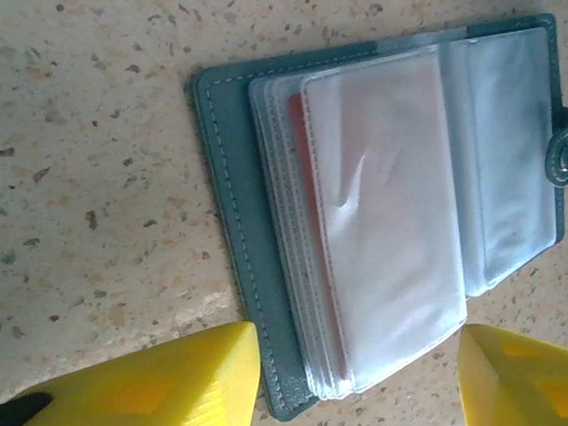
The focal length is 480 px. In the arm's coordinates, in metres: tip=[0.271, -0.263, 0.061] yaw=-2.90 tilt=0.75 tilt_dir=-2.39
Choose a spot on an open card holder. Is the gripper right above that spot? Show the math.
Open card holder: at (224, 199)
Spot straight below the gripper: (253, 283)
Gap right in the image: about -0.007 m
Gap up in the image: about 0.023 m
Image right, in the arm's axes = (cos(yaw), sin(yaw)) = (cos(-2.90), sin(-2.90)) = (-0.971, -0.239)
Image up, in the arm's axes = (-sin(yaw), cos(yaw)) = (0.239, -0.971)
Move = gap right * image right + gap up * image up = -0.007 * (-0.971, -0.239) + 0.023 * (0.239, -0.971) = (0.012, -0.021) m
Target = tip + move = (0.271, -0.263) + (0.012, -0.021) = (0.283, -0.284) m
Length of the move = sqrt(0.012^2 + (-0.021)^2) = 0.024 m
Lined up (within 0.02 m)? 0.024 >= 0.02, so no
